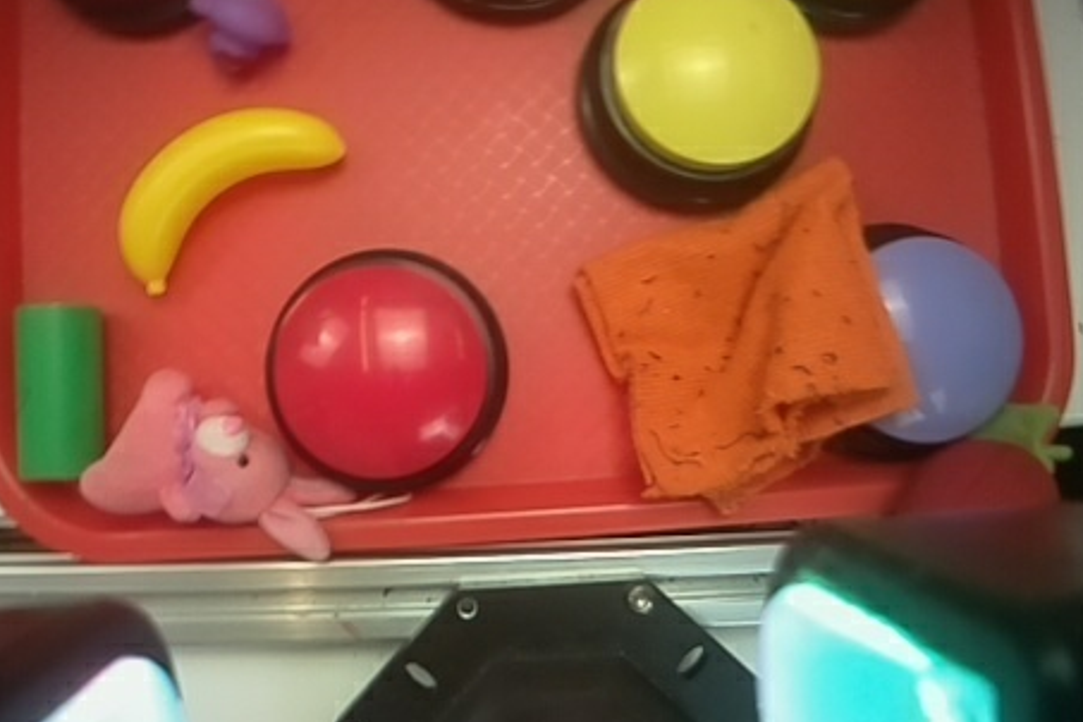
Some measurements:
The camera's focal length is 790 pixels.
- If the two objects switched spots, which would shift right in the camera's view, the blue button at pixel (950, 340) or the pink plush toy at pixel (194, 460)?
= the pink plush toy
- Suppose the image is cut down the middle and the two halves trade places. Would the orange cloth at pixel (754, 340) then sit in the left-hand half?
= yes
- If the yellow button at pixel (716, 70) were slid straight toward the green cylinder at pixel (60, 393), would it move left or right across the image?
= left
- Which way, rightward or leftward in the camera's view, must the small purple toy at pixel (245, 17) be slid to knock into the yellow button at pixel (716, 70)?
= rightward
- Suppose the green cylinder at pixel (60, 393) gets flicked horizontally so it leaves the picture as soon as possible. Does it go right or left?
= left
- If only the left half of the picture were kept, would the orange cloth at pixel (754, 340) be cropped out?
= yes
